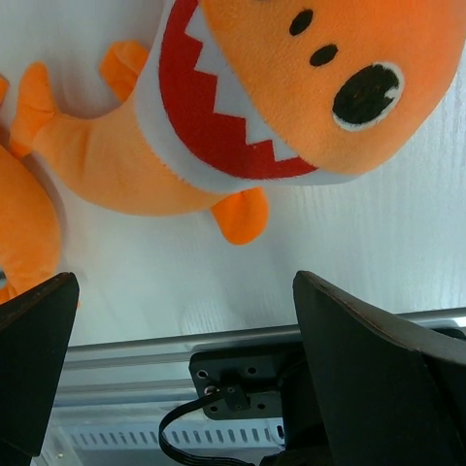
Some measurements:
* **the toy at (252, 94) L/R of the gripper:** right
* **gripper approach distance the toy at (252, 94) (mm):** 40
